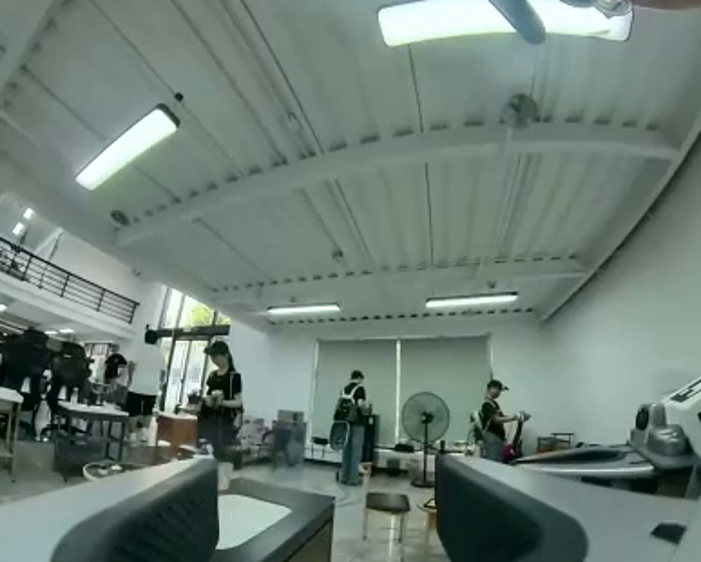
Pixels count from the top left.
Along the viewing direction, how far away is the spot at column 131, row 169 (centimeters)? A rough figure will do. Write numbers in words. Two hundred thirty-one centimetres
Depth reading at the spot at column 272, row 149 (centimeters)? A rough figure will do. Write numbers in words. Two hundred twenty-six centimetres
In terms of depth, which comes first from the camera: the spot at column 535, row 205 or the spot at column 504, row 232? The spot at column 535, row 205
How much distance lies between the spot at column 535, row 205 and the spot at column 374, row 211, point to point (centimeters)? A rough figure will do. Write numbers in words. One hundred sixty-nine centimetres
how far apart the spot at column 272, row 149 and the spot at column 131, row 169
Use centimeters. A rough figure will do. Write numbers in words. One hundred fifty-four centimetres
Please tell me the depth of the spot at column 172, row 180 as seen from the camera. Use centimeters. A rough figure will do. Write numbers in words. Two hundred fifty-one centimetres
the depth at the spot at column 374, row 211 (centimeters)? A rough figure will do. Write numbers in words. Two hundred ninety-two centimetres
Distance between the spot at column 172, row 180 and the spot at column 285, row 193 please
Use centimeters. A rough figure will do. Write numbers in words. One hundred eighteen centimetres
